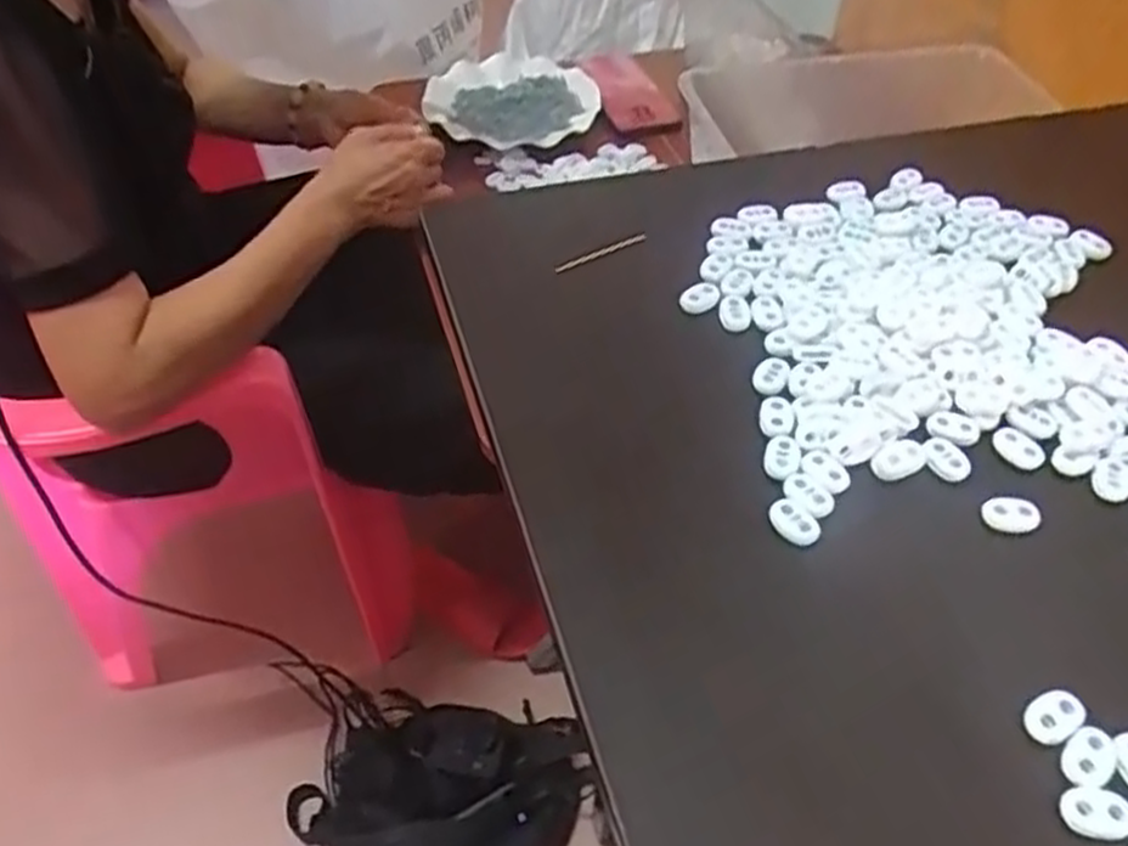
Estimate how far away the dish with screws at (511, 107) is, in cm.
101.0
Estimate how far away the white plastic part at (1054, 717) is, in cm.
33.1
